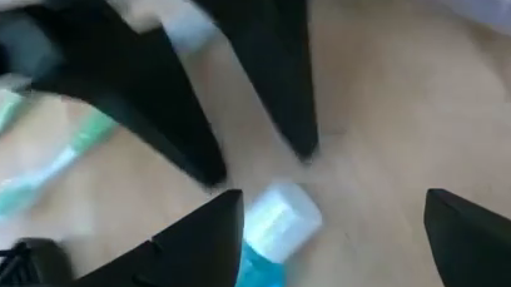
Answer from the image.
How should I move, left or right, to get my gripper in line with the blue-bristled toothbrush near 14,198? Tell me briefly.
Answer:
For the blue-bristled toothbrush near 14,198, it's left.
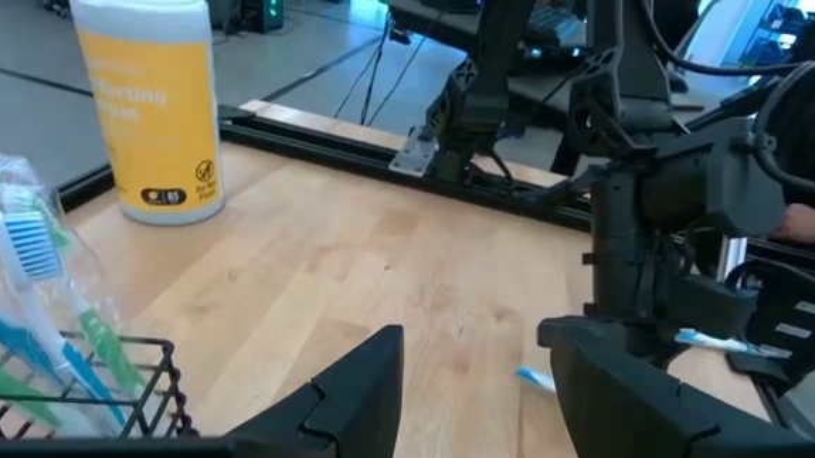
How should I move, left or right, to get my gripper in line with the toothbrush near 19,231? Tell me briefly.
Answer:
For the toothbrush near 19,231, it's left.
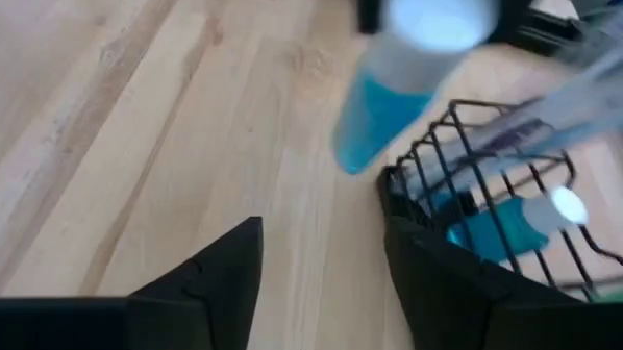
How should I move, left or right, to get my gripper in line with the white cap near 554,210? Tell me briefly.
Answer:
For the white cap near 554,210, it's right.
